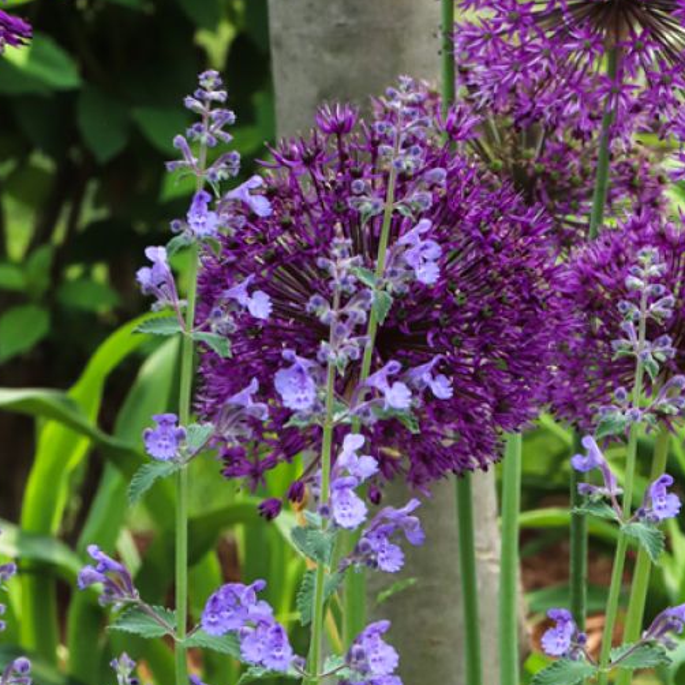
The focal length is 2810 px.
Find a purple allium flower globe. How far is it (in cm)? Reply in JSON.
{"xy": [419, 324], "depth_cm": 82.3}
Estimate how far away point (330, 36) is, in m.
1.022
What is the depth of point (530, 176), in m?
0.958
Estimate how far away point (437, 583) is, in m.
1.041
